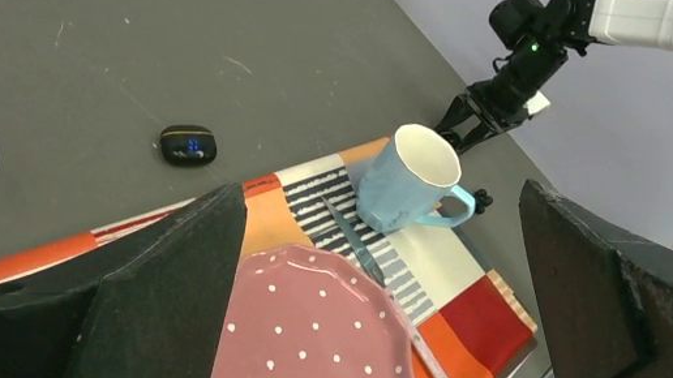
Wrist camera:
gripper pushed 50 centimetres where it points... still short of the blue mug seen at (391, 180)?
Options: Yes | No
No
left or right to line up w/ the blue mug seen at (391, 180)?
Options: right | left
right
